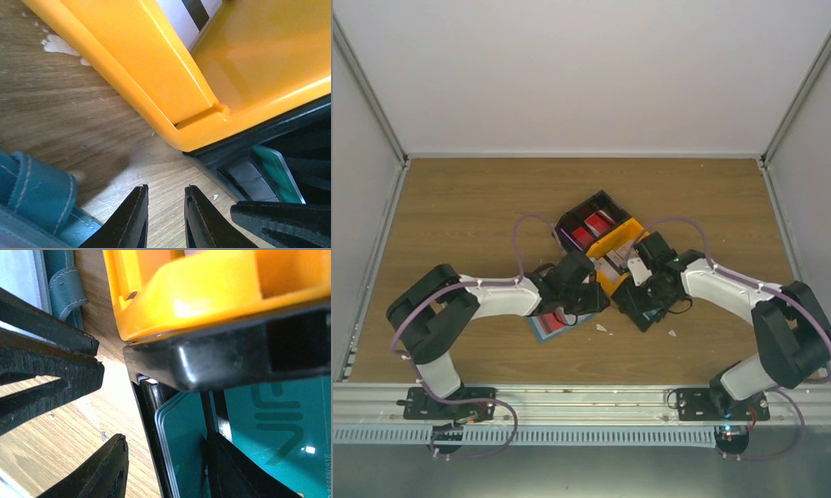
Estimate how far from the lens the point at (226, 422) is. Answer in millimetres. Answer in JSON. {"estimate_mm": 112}
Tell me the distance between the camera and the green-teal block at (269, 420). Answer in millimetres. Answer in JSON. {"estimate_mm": 106}
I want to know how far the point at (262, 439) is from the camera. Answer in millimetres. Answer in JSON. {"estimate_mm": 110}
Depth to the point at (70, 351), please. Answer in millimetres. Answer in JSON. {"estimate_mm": 82}
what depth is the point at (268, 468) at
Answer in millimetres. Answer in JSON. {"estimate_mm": 112}
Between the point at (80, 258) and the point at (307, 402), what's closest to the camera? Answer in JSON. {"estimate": "point at (307, 402)"}
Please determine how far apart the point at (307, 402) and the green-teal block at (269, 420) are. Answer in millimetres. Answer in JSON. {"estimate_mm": 20}
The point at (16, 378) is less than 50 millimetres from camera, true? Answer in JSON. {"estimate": false}
